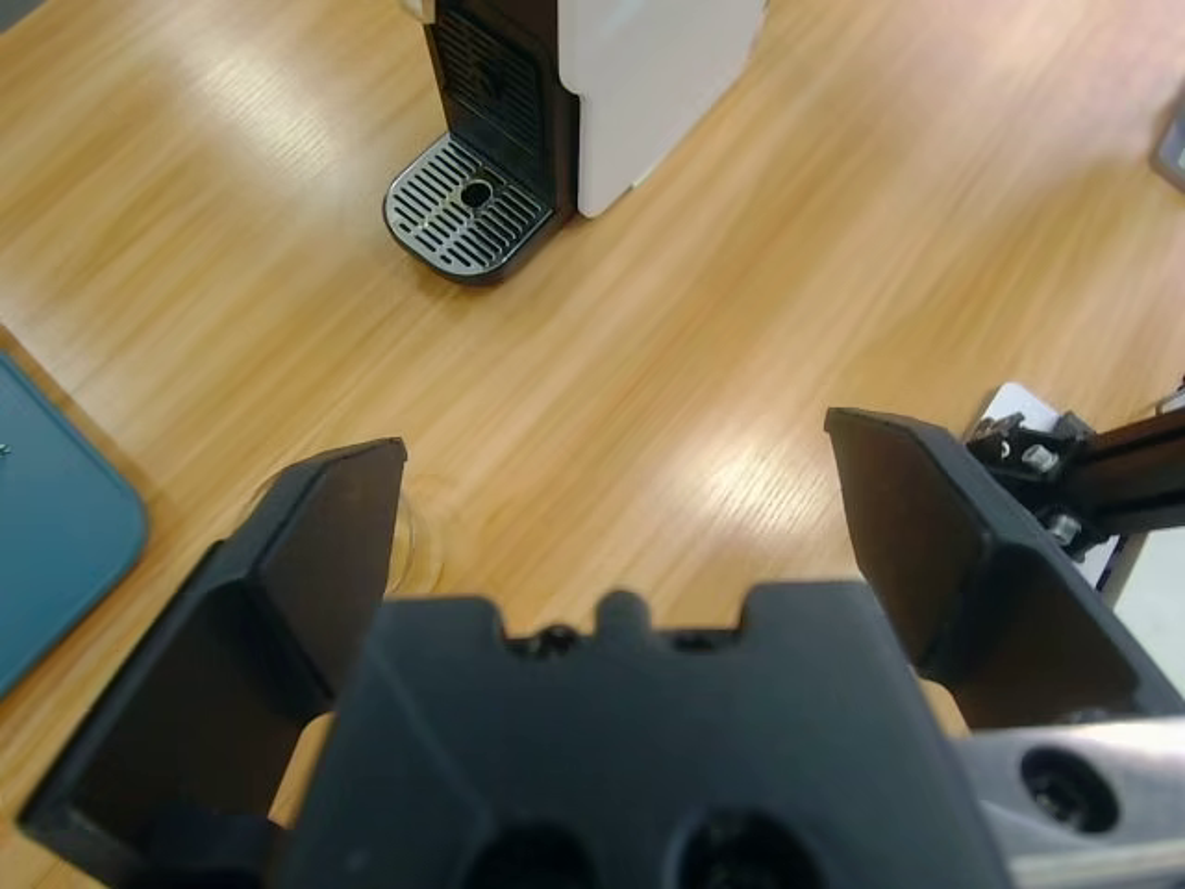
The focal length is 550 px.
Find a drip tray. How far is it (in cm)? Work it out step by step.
Location: (454, 212)
Edge pixels: (403, 172), (515, 255)
Size in pixels = sqrt((515 - 403)^2 + (255 - 172)^2) = 139 px
Real size: about 8.3 cm
Depth = focal length * real size / size in pixels = 550 * 8.3 / 139 = 32.8 cm
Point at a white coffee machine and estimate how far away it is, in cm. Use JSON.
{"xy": [569, 97], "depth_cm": 25.6}
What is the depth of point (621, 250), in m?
0.355
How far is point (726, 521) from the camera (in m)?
0.323
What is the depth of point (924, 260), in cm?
37.2
